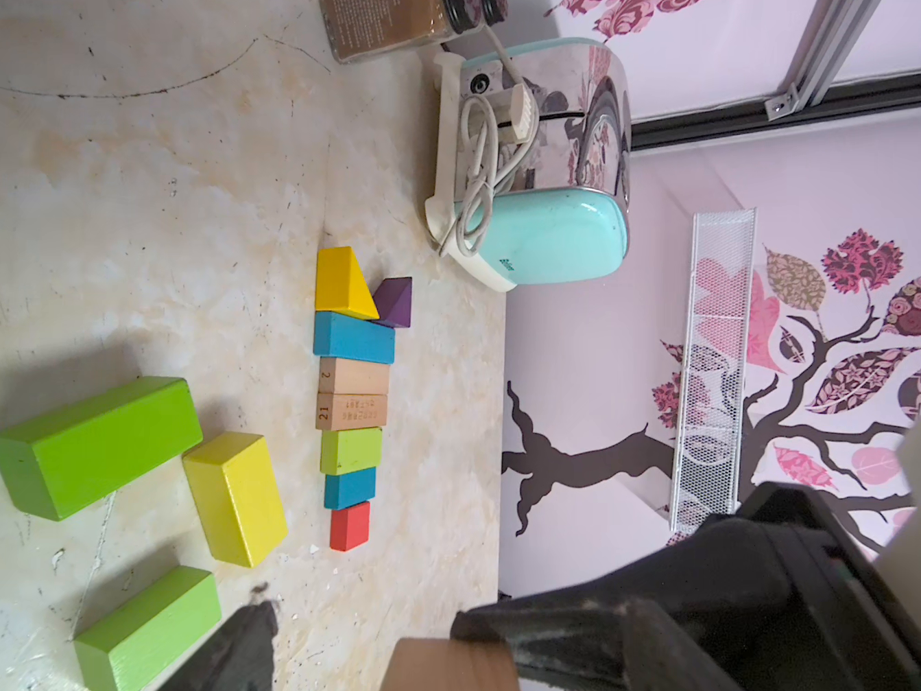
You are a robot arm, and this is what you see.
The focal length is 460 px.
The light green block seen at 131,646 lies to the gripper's left.
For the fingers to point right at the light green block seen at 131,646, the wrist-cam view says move down.
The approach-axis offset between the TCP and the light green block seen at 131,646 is 5.9 cm.
